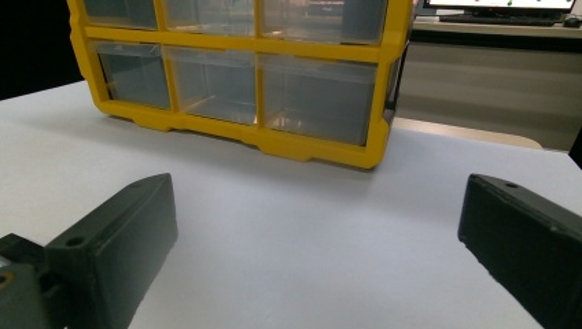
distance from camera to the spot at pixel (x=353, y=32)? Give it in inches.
approx. 10.1 in

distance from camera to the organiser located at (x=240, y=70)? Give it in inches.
approx. 12.4 in

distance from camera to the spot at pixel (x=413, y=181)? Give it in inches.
approx. 11.3 in

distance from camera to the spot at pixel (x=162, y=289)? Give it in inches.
approx. 7.1 in

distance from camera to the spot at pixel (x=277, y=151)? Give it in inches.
approx. 12.8 in

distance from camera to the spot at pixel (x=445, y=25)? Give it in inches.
approx. 45.2 in

